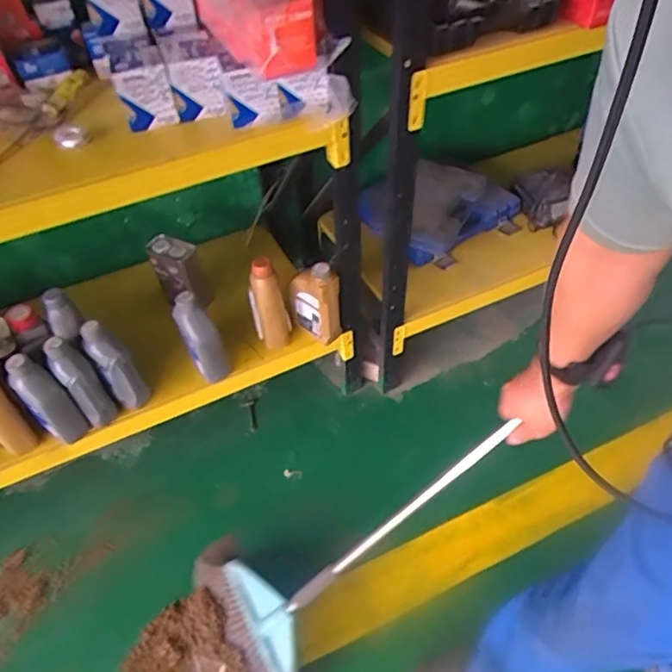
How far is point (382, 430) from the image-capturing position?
1.413 m

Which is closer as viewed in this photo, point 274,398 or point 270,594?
point 270,594

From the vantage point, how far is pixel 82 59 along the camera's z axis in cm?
100.1

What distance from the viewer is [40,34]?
98.6cm

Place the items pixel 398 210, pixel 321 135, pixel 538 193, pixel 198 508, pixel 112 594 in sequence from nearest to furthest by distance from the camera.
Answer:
pixel 321 135, pixel 398 210, pixel 112 594, pixel 198 508, pixel 538 193

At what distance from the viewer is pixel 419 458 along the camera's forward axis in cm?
135.5

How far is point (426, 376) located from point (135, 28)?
3.355 feet

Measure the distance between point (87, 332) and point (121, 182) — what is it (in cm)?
35.6

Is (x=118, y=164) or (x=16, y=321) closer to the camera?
(x=118, y=164)

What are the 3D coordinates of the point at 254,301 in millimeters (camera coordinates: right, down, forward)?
(-172, -72, 1181)

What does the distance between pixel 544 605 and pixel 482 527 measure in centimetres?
45.1

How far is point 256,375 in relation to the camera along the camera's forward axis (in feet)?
4.122

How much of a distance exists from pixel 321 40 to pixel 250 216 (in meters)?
0.818

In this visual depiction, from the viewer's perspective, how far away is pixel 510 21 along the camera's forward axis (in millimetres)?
925

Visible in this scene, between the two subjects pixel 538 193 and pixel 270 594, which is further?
pixel 538 193

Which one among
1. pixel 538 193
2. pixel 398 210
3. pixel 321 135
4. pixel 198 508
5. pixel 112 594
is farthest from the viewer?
pixel 538 193

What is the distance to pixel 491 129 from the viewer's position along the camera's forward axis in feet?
5.531

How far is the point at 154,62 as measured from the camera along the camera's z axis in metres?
0.852

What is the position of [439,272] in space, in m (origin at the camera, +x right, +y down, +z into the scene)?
(0.260, -0.159, 1.400)

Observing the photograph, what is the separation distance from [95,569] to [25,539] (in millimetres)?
248

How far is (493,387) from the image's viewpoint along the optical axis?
143.1 cm

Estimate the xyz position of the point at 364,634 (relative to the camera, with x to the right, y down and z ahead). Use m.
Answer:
(0.057, 0.593, 1.110)

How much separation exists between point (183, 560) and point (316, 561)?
0.302 meters
